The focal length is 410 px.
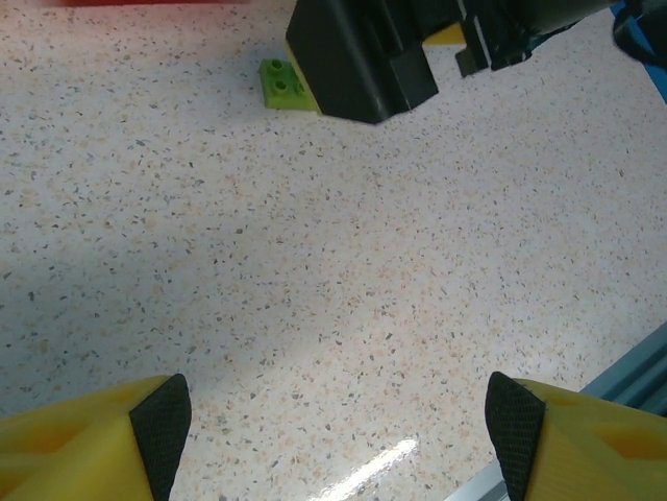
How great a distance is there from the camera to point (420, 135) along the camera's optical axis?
0.313 m

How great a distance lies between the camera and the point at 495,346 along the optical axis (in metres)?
0.279

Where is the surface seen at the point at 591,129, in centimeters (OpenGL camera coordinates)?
(25.9, 12.0, -40.4)

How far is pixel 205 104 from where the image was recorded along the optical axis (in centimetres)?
25.2

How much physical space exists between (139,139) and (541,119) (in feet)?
1.133

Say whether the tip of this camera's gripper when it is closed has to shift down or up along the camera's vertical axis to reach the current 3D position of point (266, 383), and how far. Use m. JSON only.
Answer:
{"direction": "down", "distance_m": 0.037}

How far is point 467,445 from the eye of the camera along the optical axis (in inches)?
9.77

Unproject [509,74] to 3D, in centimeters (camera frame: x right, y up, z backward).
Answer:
(16.6, 16.5, -38.0)

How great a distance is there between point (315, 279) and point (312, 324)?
27 millimetres

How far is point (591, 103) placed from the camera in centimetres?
41.8

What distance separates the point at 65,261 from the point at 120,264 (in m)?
0.025

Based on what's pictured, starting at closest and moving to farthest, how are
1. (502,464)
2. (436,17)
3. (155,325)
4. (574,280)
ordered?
(502,464) → (436,17) → (155,325) → (574,280)

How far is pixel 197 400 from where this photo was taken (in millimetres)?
201

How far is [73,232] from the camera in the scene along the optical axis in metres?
0.202

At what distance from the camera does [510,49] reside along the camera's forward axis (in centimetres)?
14.4

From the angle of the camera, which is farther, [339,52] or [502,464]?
[339,52]

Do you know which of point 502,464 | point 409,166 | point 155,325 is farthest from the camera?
point 409,166

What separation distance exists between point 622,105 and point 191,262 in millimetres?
482

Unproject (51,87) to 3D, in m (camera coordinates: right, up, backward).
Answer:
(-0.154, 0.089, -0.220)

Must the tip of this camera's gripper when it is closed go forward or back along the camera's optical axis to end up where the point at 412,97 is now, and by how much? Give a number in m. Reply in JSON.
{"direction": "forward", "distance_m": 0.058}

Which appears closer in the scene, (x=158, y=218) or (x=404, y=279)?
(x=158, y=218)

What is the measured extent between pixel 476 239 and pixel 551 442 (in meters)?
0.246

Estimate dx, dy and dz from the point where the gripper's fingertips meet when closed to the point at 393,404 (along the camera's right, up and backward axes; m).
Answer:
(0.034, -0.057, -0.145)

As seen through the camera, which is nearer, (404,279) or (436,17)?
(436,17)

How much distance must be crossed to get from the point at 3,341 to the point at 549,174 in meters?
0.398

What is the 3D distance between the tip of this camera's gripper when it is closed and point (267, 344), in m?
0.135

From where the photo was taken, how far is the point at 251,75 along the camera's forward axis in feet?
0.889
